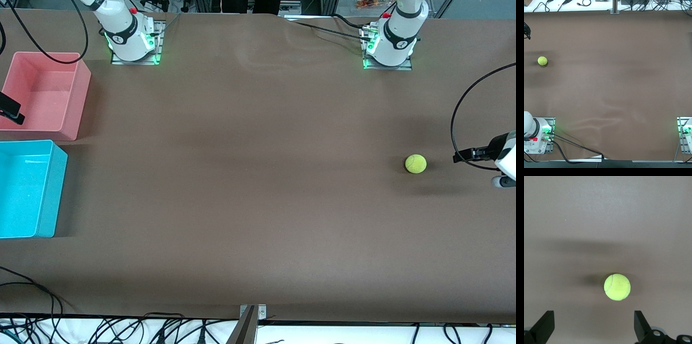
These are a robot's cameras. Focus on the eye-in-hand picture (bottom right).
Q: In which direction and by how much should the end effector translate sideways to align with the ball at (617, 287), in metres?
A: 0.043 metres to the right
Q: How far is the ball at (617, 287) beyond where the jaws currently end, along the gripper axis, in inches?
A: 6.0 inches
